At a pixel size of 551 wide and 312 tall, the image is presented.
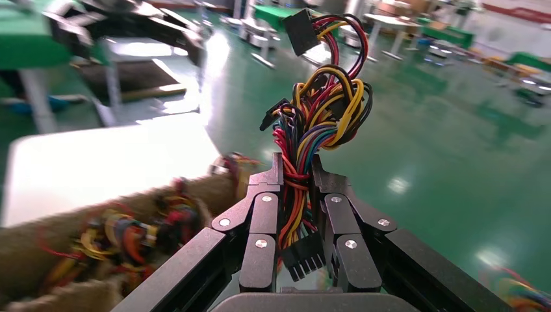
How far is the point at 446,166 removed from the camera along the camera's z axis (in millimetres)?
2729

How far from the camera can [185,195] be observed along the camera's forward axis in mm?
477

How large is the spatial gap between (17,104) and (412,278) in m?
3.146

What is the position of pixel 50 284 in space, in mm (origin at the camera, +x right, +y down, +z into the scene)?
(-317, 175, 391)

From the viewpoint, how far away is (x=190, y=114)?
1.804m

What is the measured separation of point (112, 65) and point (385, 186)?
6.674 ft

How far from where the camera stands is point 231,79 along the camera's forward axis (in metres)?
3.545

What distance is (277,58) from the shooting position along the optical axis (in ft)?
15.134

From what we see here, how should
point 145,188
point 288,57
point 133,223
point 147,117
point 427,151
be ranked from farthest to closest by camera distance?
point 288,57
point 427,151
point 147,117
point 145,188
point 133,223

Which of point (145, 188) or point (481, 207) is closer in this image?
point (145, 188)

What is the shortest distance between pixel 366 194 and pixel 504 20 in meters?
5.418

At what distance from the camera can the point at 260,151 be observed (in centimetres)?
240.7

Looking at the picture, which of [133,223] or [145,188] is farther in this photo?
[145,188]

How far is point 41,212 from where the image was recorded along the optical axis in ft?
2.346

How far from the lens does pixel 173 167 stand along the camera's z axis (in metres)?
0.935

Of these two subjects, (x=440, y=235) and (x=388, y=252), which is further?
(x=440, y=235)

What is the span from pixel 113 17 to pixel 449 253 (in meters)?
2.128

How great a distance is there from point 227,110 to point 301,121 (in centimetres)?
282.2

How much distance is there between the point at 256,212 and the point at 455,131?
4011 millimetres

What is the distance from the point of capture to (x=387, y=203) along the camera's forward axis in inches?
83.53

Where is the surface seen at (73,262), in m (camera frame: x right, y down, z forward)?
(-0.284, 0.145, 0.390)

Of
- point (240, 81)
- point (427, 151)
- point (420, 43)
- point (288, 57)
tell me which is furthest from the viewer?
point (420, 43)

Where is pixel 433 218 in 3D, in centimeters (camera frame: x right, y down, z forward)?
(114.0, 43.8, 206.4)
